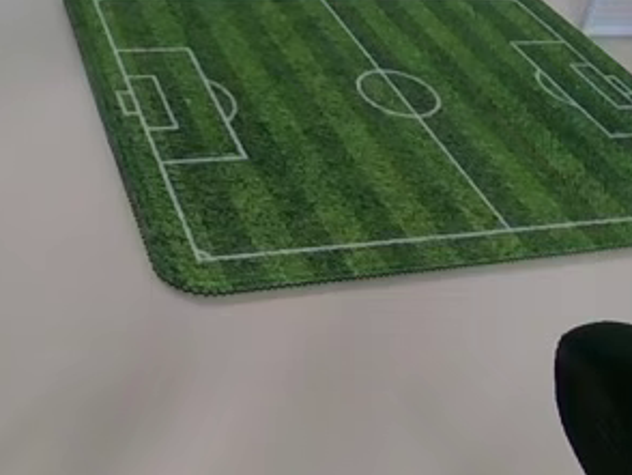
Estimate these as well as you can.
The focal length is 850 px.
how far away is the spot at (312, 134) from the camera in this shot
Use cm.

approximately 30.1 centimetres

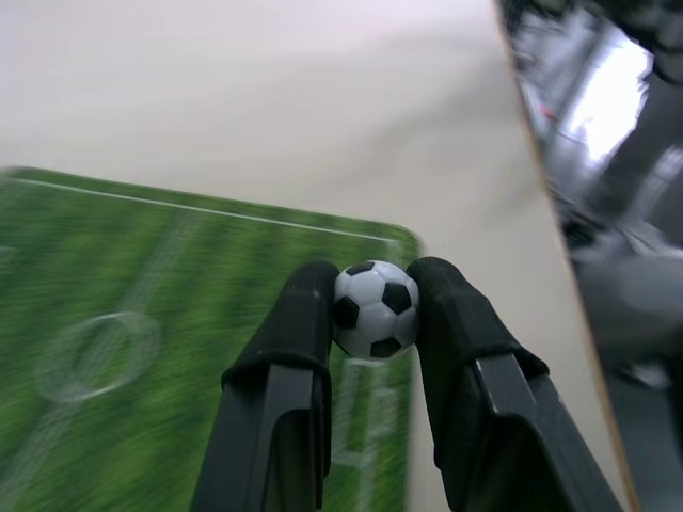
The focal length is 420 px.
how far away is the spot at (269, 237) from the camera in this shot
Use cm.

approximately 22.9 centimetres

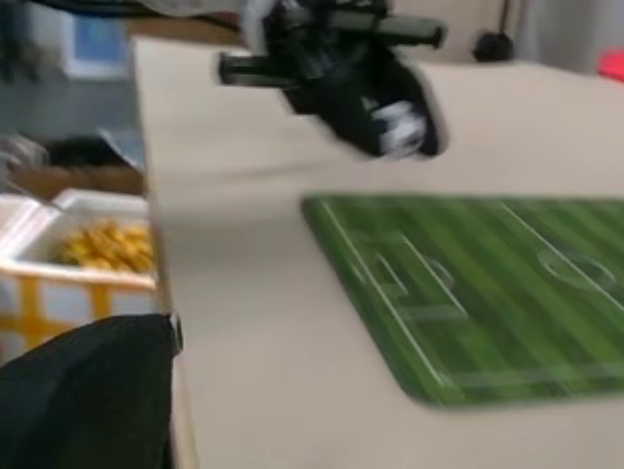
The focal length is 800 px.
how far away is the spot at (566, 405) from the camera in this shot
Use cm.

approximately 25.4 centimetres

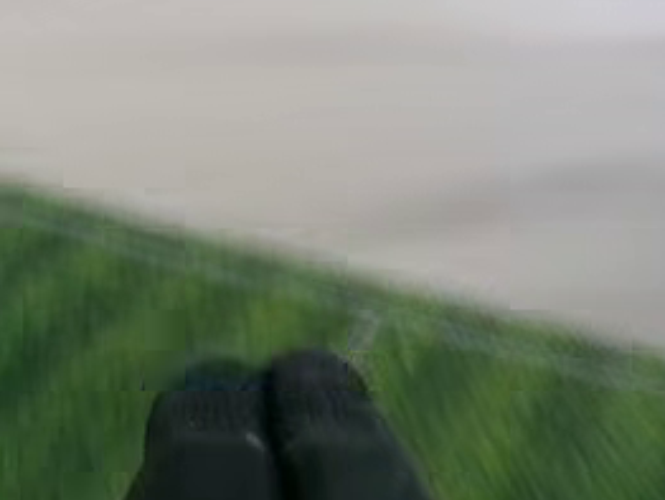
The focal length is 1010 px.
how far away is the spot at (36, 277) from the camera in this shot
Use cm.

approximately 23.0 centimetres

